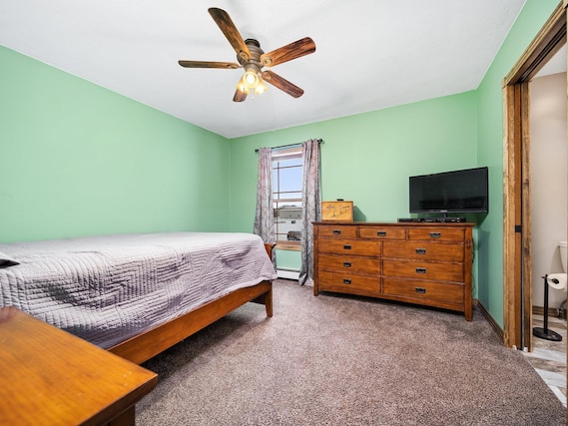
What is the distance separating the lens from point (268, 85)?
9.10 ft

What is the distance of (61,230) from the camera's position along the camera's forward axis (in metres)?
2.49

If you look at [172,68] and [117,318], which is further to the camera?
[172,68]

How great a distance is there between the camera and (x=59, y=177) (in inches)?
97.2

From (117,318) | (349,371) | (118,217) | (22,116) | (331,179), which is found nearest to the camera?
(117,318)

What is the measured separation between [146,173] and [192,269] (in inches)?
83.1

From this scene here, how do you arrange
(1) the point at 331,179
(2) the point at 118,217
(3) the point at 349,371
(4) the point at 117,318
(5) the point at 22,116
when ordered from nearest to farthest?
1. (4) the point at 117,318
2. (3) the point at 349,371
3. (5) the point at 22,116
4. (2) the point at 118,217
5. (1) the point at 331,179

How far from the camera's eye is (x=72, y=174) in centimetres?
256

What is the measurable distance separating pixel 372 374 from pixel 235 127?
373 cm

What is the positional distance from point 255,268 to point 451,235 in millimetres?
1962

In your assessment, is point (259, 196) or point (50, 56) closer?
point (50, 56)

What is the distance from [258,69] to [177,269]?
164 centimetres

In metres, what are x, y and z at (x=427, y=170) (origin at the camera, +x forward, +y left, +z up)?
(2.99, -1.85, 0.55)

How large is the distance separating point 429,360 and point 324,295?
59.8 inches

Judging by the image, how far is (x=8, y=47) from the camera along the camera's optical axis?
7.15ft

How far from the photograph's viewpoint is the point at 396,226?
8.43 ft

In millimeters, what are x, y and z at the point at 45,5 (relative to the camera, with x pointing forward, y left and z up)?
(1761, 1648, 1441)

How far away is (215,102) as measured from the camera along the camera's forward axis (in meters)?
3.11

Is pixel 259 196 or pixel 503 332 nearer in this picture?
pixel 503 332

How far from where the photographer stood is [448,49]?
2057 millimetres

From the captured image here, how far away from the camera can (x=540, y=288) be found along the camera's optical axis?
2308 millimetres

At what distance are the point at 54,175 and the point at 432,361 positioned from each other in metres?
3.64

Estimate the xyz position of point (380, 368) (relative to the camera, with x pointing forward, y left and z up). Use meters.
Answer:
(1.59, -0.66, -1.05)
